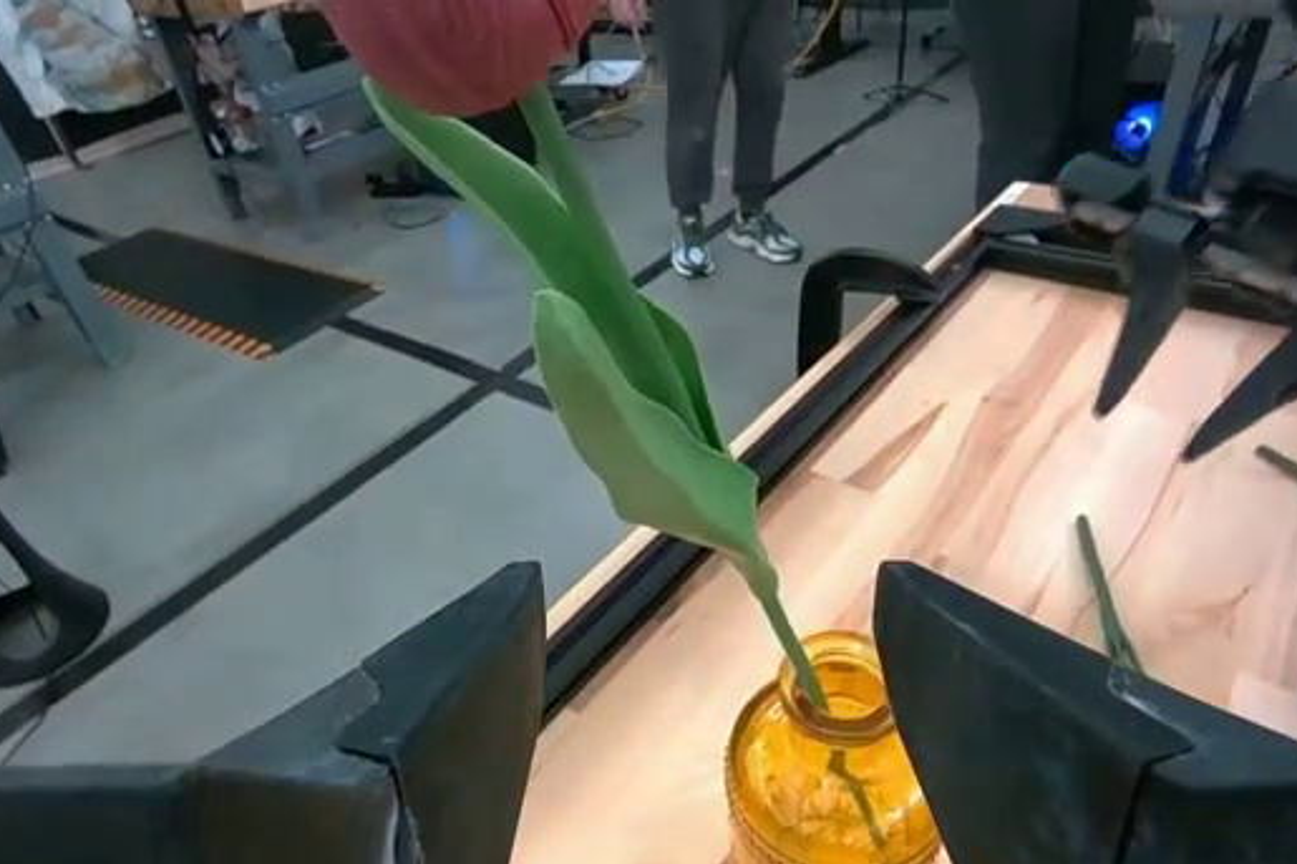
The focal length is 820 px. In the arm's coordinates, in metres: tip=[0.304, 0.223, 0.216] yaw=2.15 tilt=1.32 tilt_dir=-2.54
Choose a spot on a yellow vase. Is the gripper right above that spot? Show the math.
Yellow vase: pixel (837, 845)
Where the gripper would land: below the image
Gap right in the image: about 0.031 m
Gap up in the image: about 0.040 m
Image right, in the arm's axes = (cos(yaw), sin(yaw)) = (cos(2.15), sin(2.15)) = (-0.547, 0.837)
Image up, in the arm's axes = (-sin(yaw), cos(yaw)) = (-0.837, -0.547)
Move = gap right * image right + gap up * image up = 0.031 * (-0.547, 0.837) + 0.040 * (-0.837, -0.547) = (-0.050, 0.004) m
Goal = tip + move = (0.304, 0.223) + (-0.050, 0.004) = (0.254, 0.227) m
Length of the move = sqrt((-0.050)^2 + 0.004^2) = 0.050 m
Lined up (within 0.02 m)? 0.050 >= 0.02, so no
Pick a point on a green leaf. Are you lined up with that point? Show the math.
Green leaf: pixel (681, 487)
Where the gripper would land: below the image
Gap right in the image: about -0.003 m
Gap up in the image: about 0.032 m
Image right, in the arm's axes = (cos(yaw), sin(yaw)) = (cos(2.15), sin(2.15)) = (-0.547, 0.837)
Image up, in the arm's axes = (-sin(yaw), cos(yaw)) = (-0.837, -0.547)
Move = gap right * image right + gap up * image up = -0.003 * (-0.547, 0.837) + 0.032 * (-0.837, -0.547) = (-0.025, -0.020) m
Goal = tip + move = (0.304, 0.223) + (-0.025, -0.020) = (0.279, 0.203) m
Length of the move = sqrt((-0.025)^2 + (-0.020)^2) = 0.032 m
Lined up (within 0.02 m)? 0.032 >= 0.02, so no
